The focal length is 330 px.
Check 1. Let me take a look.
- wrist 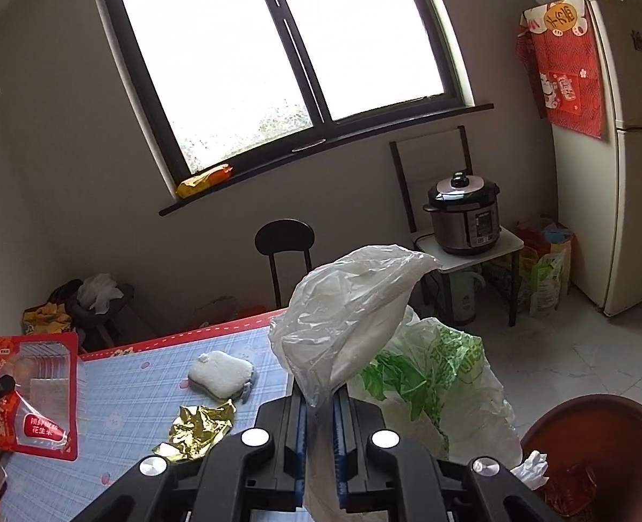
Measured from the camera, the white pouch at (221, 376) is 0.54m away.
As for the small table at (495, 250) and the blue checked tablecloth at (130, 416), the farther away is the small table.
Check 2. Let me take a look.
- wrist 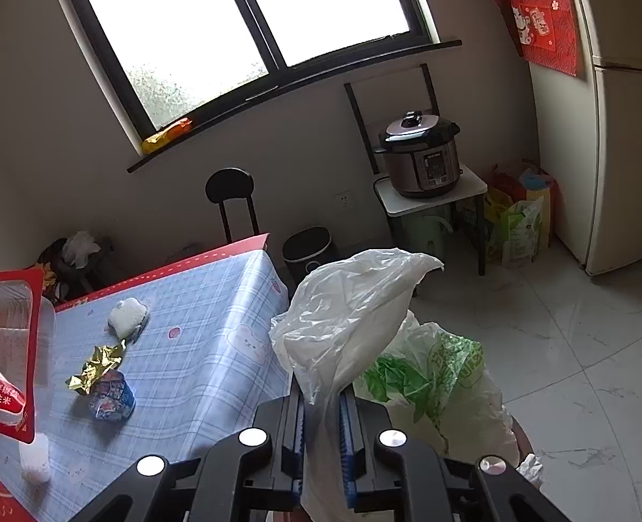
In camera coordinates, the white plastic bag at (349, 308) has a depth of 0.12m.
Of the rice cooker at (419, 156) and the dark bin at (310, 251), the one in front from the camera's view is the rice cooker.
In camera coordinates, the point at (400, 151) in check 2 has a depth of 1.04m.
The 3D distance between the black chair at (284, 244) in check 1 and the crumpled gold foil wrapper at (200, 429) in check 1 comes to 0.78m.
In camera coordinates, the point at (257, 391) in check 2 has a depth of 0.38m.
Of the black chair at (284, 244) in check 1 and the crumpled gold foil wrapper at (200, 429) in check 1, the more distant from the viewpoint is the black chair.
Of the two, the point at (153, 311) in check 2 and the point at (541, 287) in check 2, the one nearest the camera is the point at (153, 311) in check 2.
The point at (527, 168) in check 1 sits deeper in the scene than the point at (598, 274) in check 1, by 0.27m.
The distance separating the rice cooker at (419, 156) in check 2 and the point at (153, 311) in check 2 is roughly 0.90m.
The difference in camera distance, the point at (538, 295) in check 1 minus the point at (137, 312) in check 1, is -0.28m.
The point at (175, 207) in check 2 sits 1.50m from the camera.
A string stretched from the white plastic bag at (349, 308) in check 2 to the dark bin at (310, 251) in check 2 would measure 1.36m.
